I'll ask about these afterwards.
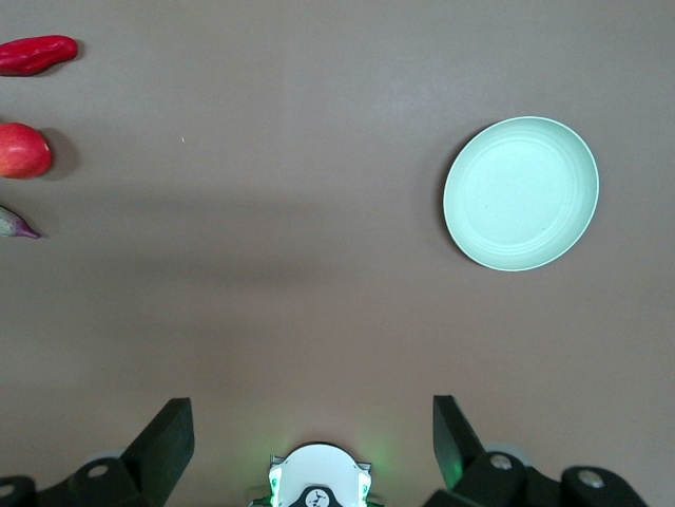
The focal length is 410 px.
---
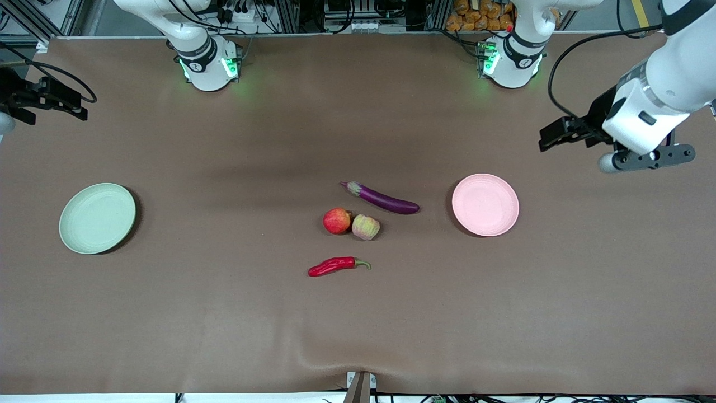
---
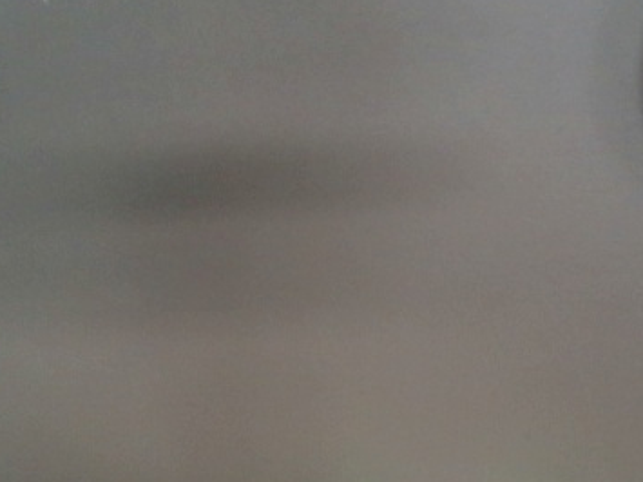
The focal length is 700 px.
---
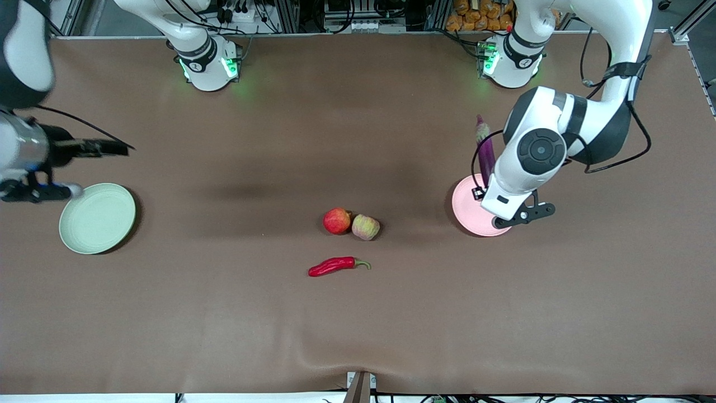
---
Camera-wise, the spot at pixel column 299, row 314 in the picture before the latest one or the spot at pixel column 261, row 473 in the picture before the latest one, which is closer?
spot at pixel column 299, row 314 in the picture before the latest one

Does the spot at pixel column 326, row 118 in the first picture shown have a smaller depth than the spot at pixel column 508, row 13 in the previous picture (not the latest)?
no

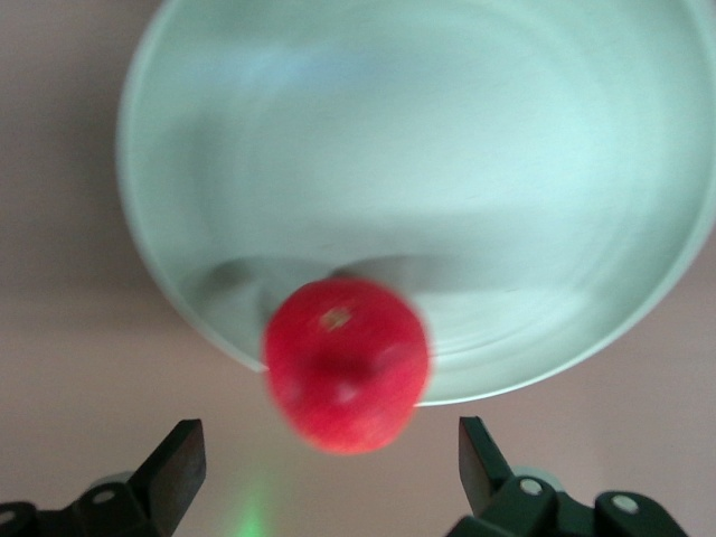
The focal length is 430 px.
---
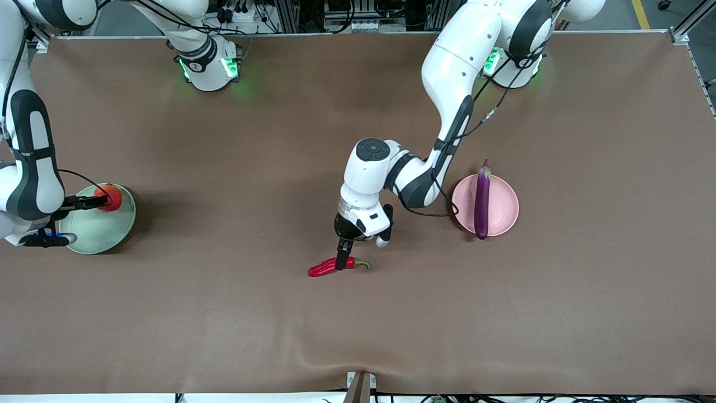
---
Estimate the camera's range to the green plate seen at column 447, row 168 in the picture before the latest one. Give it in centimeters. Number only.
18.0

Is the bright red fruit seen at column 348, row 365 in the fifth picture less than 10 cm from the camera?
no

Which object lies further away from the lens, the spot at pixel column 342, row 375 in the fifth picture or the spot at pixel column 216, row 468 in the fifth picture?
spot at pixel column 216, row 468 in the fifth picture

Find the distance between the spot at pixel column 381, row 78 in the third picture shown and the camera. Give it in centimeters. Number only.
46.5

